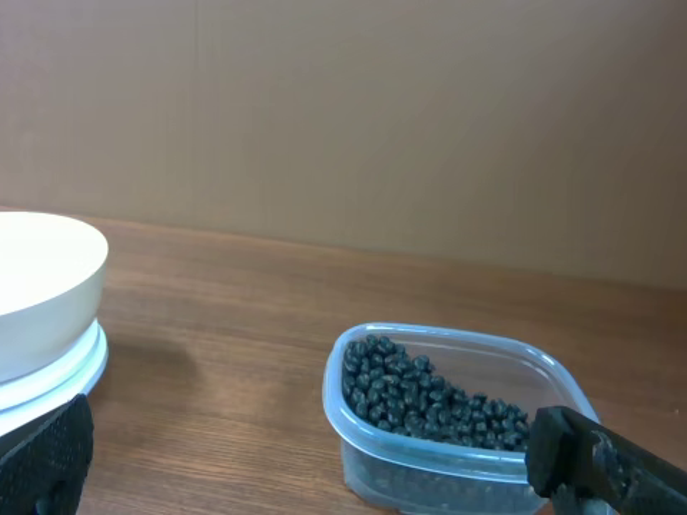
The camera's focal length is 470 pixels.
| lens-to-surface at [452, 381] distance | 34.4 centimetres. |
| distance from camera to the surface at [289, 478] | 29.8 centimetres. |
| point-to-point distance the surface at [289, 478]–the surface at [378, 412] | 8.3 centimetres. |
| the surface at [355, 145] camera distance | 58.4 centimetres. |
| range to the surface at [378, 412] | 26.8 centimetres. |
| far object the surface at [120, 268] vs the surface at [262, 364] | The surface at [120, 268]. |
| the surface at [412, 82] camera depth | 55.2 centimetres. |
